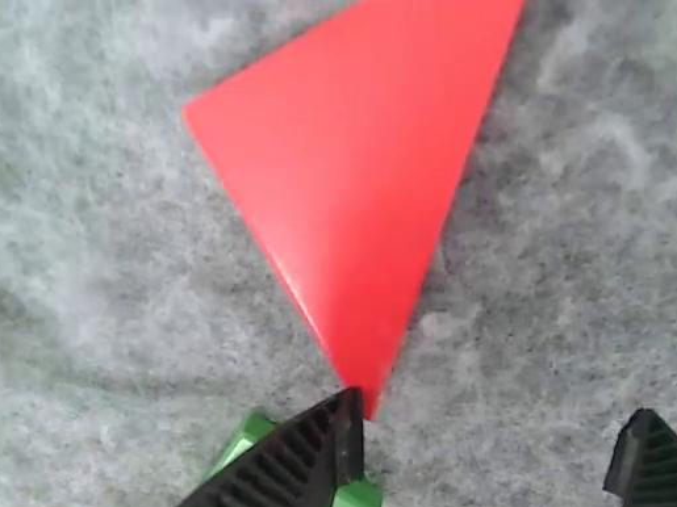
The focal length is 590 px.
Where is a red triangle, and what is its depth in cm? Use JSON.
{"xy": [337, 141], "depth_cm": 10.5}
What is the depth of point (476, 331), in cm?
12.5
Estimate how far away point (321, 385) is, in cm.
13.0
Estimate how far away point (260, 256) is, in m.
0.120
